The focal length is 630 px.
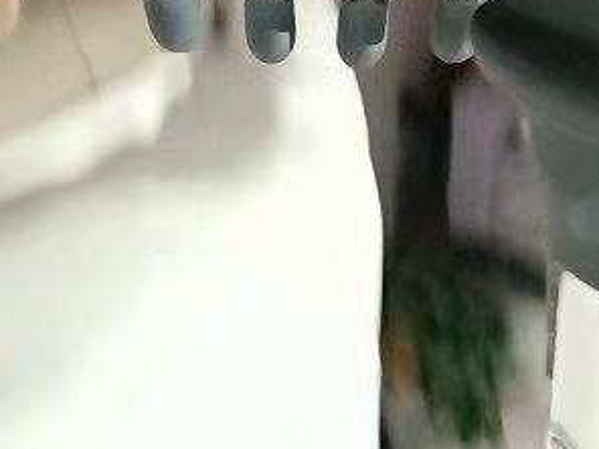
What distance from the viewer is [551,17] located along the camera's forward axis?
0.07m

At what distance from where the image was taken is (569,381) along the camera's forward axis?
0.10m

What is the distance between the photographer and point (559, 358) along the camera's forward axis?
10.0cm

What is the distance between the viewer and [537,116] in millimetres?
76
